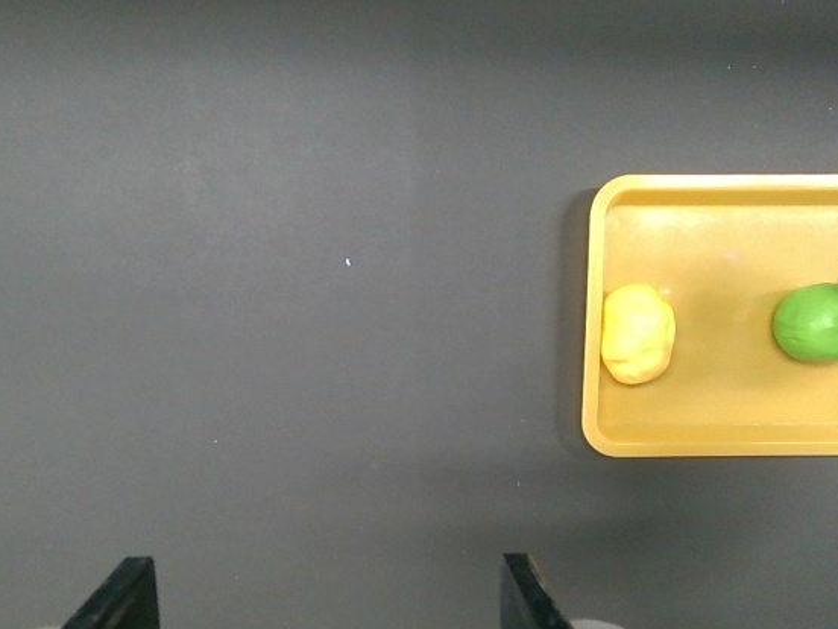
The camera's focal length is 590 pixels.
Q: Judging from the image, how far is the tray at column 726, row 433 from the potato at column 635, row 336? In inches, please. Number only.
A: 5.9
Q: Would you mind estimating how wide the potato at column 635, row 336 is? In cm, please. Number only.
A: 6.8
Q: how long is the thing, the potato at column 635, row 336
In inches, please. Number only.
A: 3.8
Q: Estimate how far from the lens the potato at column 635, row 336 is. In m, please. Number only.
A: 0.536
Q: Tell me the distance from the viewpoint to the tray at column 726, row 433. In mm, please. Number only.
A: 578
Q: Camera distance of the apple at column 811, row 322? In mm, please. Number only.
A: 529
